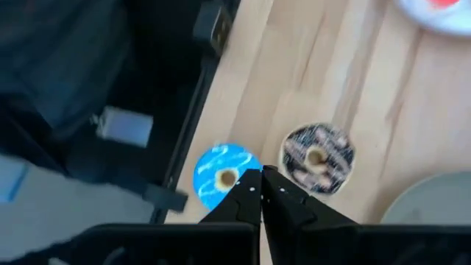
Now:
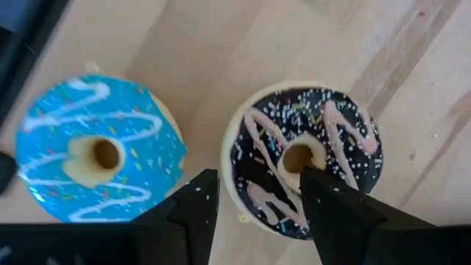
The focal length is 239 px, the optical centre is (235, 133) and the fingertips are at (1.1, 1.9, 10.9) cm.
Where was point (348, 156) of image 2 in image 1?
[335, 149]
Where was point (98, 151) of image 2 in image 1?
[223, 177]
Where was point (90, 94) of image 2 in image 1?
[220, 152]
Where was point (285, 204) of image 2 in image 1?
[314, 177]
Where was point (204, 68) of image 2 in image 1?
[261, 129]
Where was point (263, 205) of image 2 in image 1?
[304, 179]
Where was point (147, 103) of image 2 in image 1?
[243, 149]
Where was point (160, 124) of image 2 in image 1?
[250, 156]
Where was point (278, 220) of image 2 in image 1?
[313, 186]
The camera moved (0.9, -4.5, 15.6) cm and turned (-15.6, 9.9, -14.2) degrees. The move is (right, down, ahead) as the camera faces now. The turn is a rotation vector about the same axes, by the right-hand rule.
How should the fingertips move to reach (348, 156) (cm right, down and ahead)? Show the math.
Same point in image 1: (335, 149)
Lens distortion: small
With the camera's turn undone = (335, 149) rotated by (15.6, -9.9, 14.2) degrees = (291, 103)
Shift in x = 291 - 348 = -57 px
Pixels from centre = 291 - 235 = 56 px
Depth = (focal length * move right - pixels from centre * move ahead) / shift = (239 * 0.9 - 56 * 15.6) / (-57) = (215.1 - 873.6) / (-57) = -658.5 / (-57) = 11.6 cm
Right of the camera = (x - centre x) * depth / focal length = (348 - 235) * 11.6 / 239 = 5.5 cm
Down from the camera = (y - centre y) * depth / focal length = (156 - 133) * 11.6 / 239 = 1.1 cm
From the fingertips = (right, down, depth) - fingertips = (5.5, 1.1, 11.6) - (1.1, 1.9, 10.9) = (4.4, -0.8, 0.7) cm
Between the fingers? maybe
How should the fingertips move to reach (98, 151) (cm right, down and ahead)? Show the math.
Same point in image 1: (223, 177)
Lens distortion: small
With the camera's turn undone = (223, 177) rotated by (15.6, -9.9, 14.2) degrees = (179, 103)
Shift in x = 179 - 98 = 81 px
Pixels from centre = 179 - 235 = -56 px
Depth = (focal length * move right - pixels from centre * move ahead) / shift = (239 * 0.9 - (-56) * 15.6) / 81 = (215.1 - (-873.6)) / 81 = 1088.7 / 81 = 13.4 cm
Right of the camera = (x - centre x) * depth / focal length = (98 - 235) * 13.4 / 239 = -7.7 cm
Down from the camera = (y - centre y) * depth / focal length = (151 - 133) * 13.4 / 239 = 1.0 cm
From the fingertips = (right, down, depth) - fingertips = (-7.7, 1.0, 13.4) - (1.1, 1.9, 10.9) = (-8.8, -0.9, 2.5) cm
Between the fingers? no
